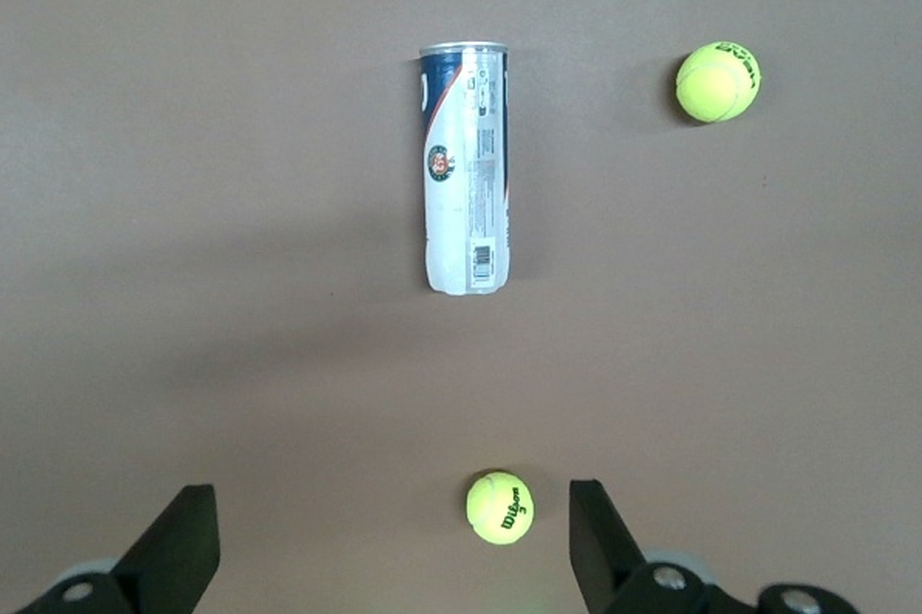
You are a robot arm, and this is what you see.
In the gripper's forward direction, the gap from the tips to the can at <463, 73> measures 33.2 centimetres.
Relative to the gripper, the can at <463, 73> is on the right.
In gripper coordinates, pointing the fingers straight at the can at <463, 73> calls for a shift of 3.7 centimetres to the right and 18.1 centimetres up.
